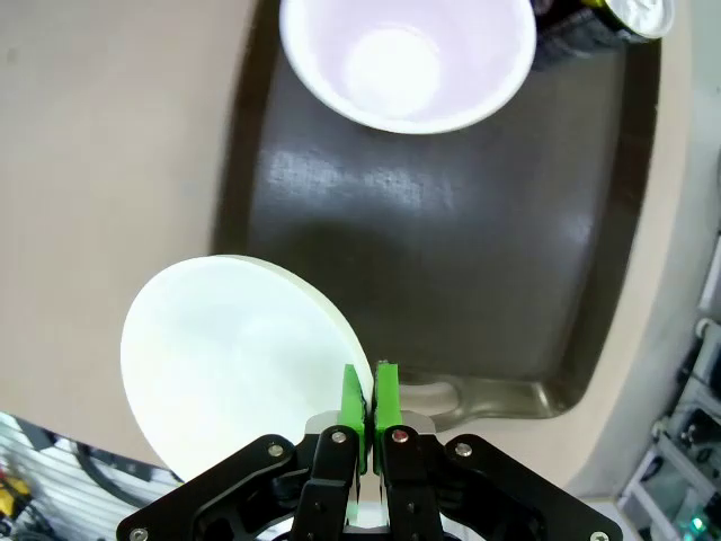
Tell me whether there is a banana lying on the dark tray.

No, there is no banana on the tray.

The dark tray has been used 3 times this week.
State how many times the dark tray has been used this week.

The dark tray has been used 3 times this week.

the point at column 406, row 56 further from lens than the bowl at column 237, row 361
(Y/N)

Y

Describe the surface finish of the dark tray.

Smooth and slightly shiny

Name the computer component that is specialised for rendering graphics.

The GPU

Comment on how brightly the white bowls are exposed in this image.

The white bowls are very bright and look overexposed in places.

